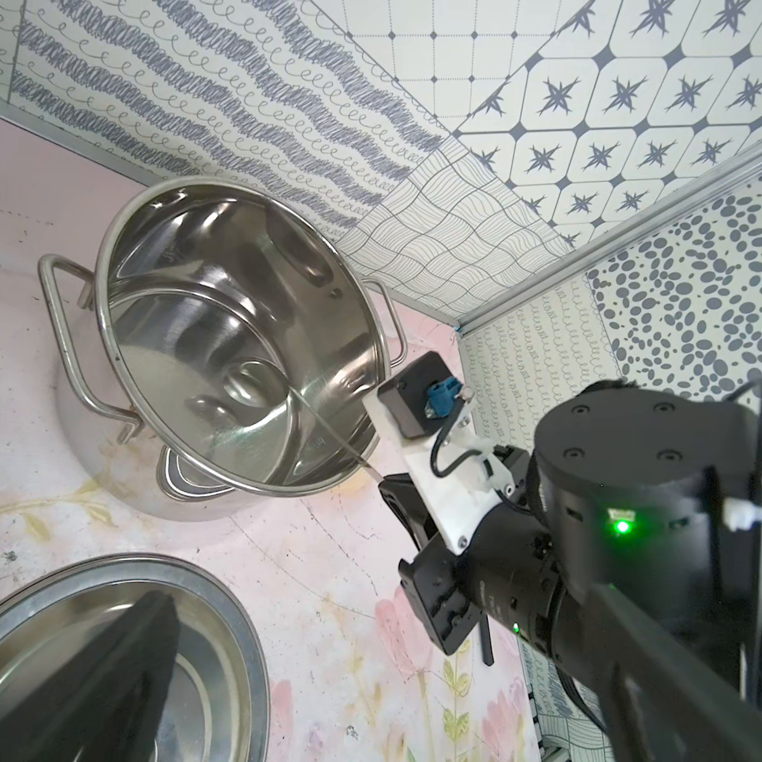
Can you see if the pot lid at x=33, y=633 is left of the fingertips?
yes
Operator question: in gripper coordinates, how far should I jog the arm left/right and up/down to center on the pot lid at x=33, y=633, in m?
0.251 to the left, 0.212 down
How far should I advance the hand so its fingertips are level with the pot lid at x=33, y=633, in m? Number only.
0.135
